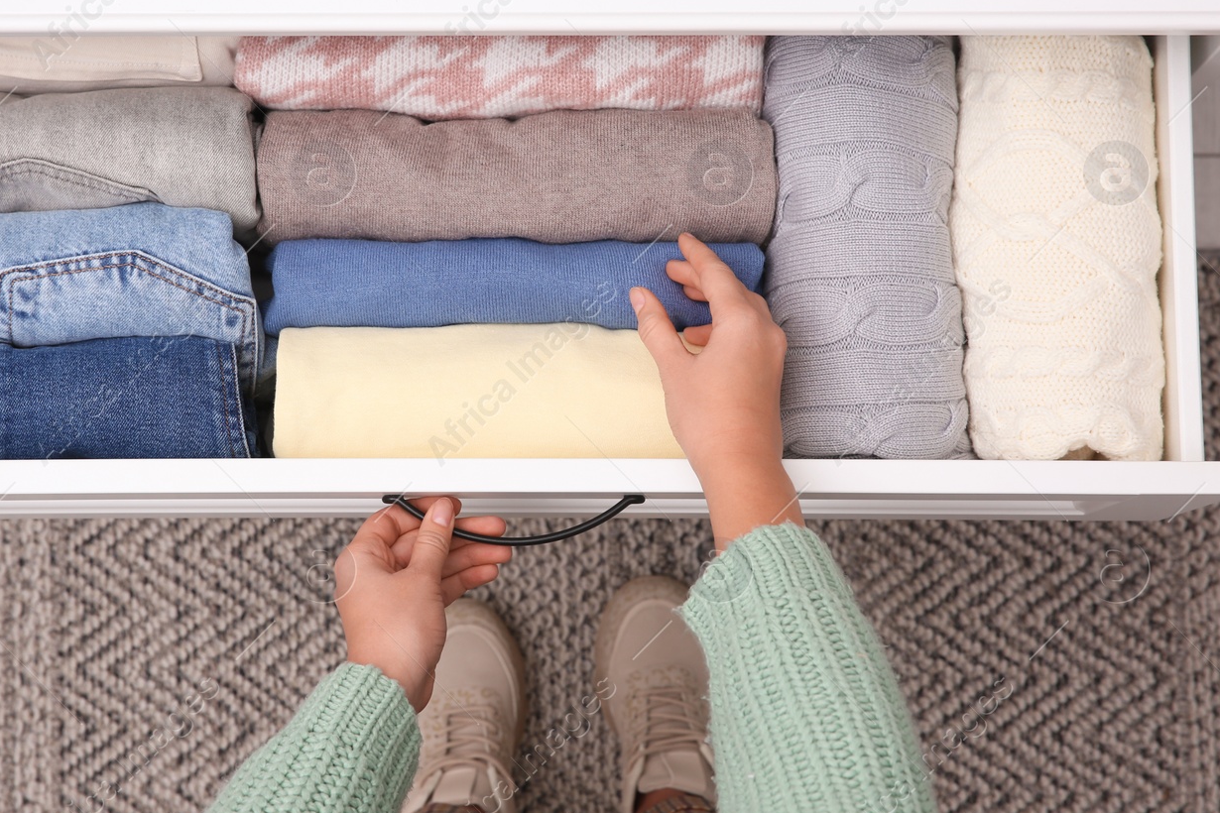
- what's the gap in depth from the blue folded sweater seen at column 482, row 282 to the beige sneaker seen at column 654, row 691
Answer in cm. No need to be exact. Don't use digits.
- Twenty-five centimetres.
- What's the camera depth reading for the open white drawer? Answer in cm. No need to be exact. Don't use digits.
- Sixty-three centimetres.
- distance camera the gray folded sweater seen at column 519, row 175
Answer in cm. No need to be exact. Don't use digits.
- Sixty-seven centimetres.
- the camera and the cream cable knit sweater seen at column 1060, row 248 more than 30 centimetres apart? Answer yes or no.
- Yes.
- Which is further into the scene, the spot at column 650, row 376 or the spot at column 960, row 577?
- The spot at column 960, row 577.
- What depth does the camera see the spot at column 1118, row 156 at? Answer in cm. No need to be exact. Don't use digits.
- Sixty-six centimetres.
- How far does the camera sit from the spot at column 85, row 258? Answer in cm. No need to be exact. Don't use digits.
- Sixty-six centimetres.
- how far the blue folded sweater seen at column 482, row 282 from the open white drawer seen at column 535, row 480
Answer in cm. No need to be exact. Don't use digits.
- Thirteen centimetres.
